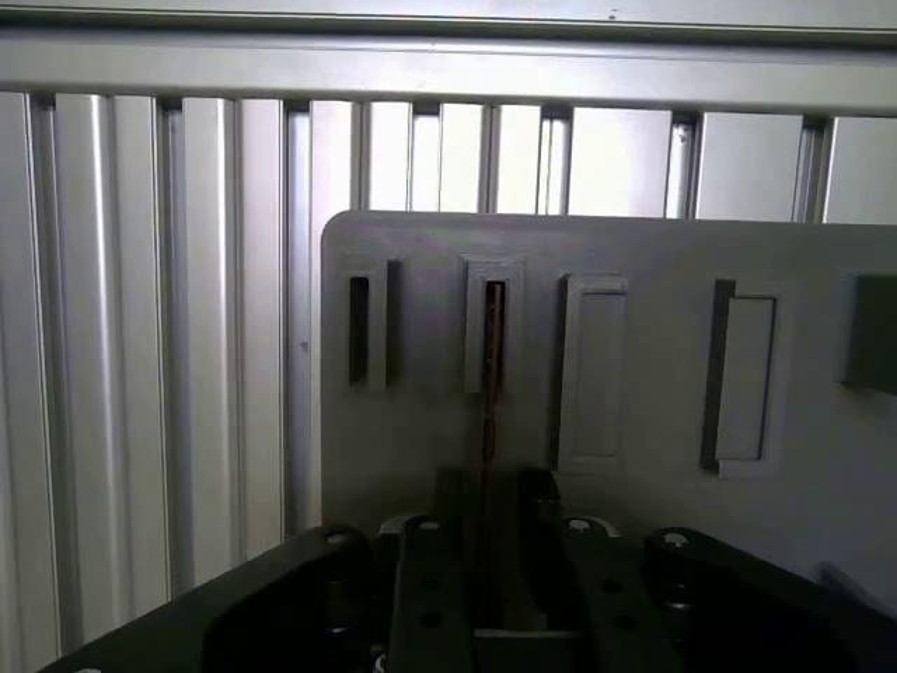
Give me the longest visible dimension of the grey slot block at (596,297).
2.2 inches
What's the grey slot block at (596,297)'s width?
0.7 inches
